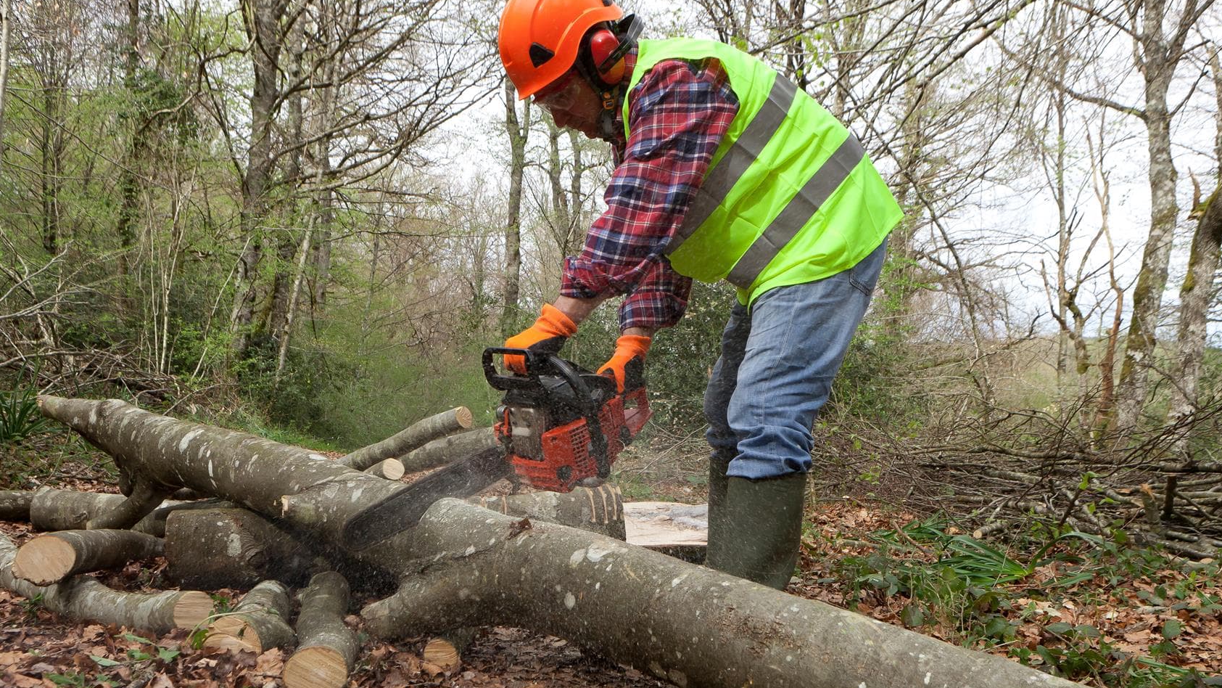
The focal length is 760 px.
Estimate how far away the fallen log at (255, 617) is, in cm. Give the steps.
Opposite edges: (204, 640), (295, 640)
Actual size: about 31.9 cm
Size in pixels = 295 - 204 = 91 px
Distance from the camera = focal length * actual size / size in pixels = 760 * 31.9 / 91 = 266.4 cm
